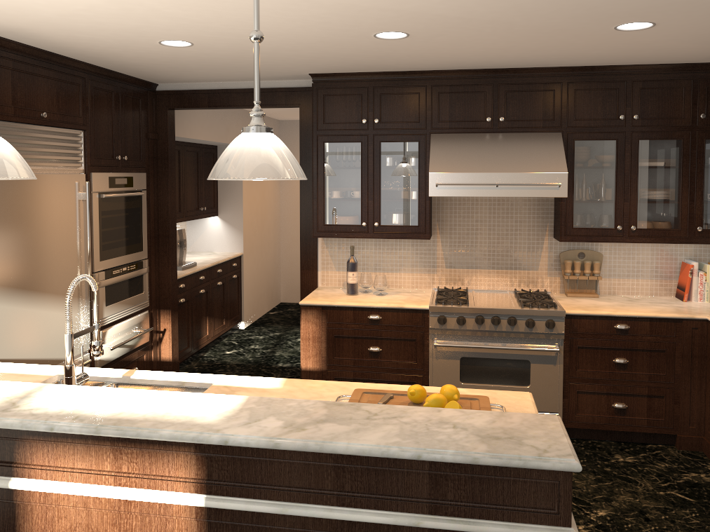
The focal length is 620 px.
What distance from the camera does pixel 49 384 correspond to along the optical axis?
221cm

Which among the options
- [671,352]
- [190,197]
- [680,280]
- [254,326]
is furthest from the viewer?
[254,326]

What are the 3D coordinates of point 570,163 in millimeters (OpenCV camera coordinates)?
(1548, -733, 4389)

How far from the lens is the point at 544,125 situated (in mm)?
4378

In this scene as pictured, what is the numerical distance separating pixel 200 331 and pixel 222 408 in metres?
4.43

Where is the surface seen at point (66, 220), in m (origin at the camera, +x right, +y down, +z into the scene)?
(-1.89, -0.30, 4.05)

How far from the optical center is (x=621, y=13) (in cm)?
285

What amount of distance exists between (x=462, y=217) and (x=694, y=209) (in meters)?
1.62

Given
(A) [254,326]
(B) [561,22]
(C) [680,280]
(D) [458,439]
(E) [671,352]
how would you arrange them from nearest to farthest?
(D) [458,439]
(B) [561,22]
(E) [671,352]
(C) [680,280]
(A) [254,326]

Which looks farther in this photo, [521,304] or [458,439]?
[521,304]

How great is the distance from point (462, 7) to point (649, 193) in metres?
2.35

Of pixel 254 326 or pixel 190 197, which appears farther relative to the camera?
pixel 254 326

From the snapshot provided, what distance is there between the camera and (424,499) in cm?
174

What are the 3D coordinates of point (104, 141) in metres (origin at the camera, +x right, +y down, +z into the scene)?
(-1.82, -0.90, 4.44)

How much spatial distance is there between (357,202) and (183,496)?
3109 mm

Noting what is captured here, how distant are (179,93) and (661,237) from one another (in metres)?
3.91

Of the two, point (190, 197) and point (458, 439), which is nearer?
point (458, 439)

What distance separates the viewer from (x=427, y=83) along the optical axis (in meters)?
4.47

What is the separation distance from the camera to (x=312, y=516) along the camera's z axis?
5.83ft

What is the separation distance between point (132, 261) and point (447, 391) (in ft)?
10.7

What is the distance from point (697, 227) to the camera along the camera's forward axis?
14.2ft

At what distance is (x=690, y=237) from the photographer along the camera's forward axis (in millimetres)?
4334

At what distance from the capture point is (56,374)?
2898 mm
